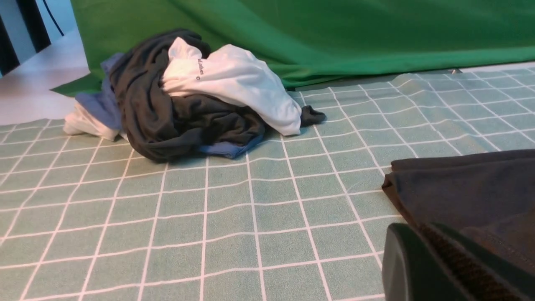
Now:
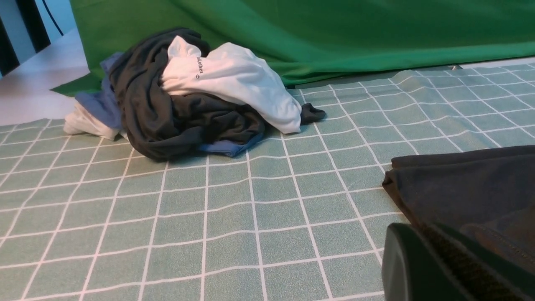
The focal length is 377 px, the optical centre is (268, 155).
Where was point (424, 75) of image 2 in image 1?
[424, 78]
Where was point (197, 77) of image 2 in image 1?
[198, 78]
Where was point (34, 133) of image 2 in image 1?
[34, 133]
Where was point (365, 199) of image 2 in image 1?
[365, 201]
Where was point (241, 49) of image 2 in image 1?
[241, 51]
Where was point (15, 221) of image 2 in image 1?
[14, 221]
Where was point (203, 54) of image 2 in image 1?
[203, 56]
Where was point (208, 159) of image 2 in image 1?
[208, 160]
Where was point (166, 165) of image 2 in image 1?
[166, 166]
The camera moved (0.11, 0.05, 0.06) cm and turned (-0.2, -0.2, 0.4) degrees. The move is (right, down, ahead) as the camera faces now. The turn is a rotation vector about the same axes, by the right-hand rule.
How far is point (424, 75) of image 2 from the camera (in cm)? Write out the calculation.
In image 1: (424, 78)
Lens distortion: small
With the camera's turn undone = (424, 78) rotated by (0.2, 0.2, -0.4) degrees = (425, 75)
Parallax in x = 425 - 424 = 1 px, too small to triangulate
Depth by eye ≈ 59.2 cm
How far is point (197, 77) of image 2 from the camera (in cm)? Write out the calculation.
In image 1: (198, 78)
Lens distortion: small
With the camera's turn undone = (198, 78) rotated by (0.2, 0.2, -0.4) degrees = (199, 77)
Parallax in x = 199 - 197 = 2 px, too small to triangulate
Depth by eye ≈ 44.0 cm
